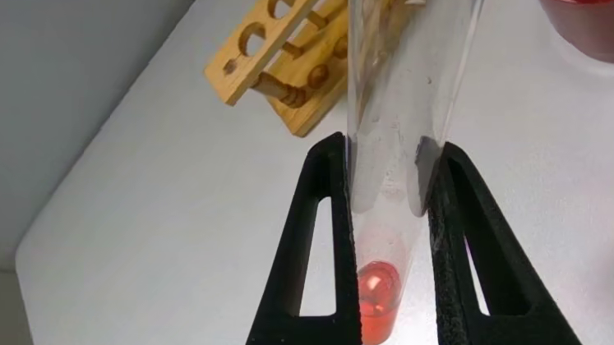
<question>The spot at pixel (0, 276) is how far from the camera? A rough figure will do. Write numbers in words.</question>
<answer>Sixty-eight centimetres</answer>
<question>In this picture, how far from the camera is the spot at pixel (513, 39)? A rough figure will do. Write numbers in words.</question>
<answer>Thirty-two centimetres</answer>
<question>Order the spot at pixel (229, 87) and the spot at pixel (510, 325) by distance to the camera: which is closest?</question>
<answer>The spot at pixel (510, 325)</answer>
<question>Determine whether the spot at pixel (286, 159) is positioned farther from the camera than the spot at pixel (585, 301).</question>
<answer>Yes</answer>
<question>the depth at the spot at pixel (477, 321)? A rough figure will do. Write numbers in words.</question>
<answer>Eight centimetres</answer>
